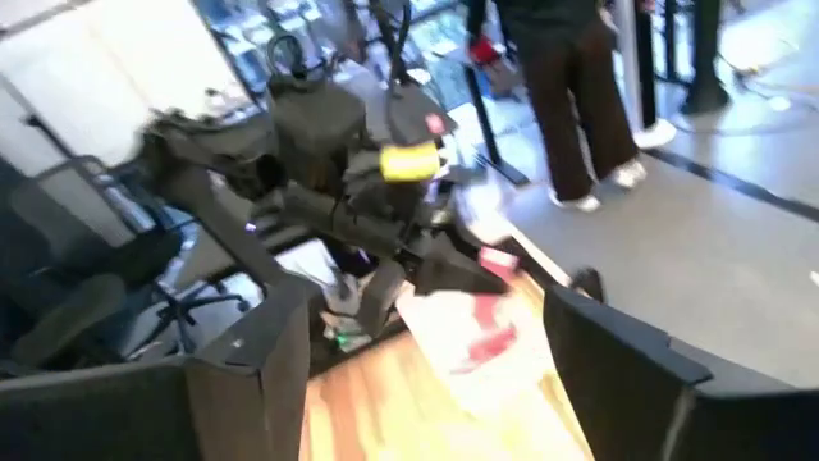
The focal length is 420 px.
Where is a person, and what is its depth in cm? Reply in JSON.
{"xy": [577, 88], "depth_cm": 183.4}
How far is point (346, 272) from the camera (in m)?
0.851
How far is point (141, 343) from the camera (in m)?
2.314
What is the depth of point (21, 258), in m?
1.955
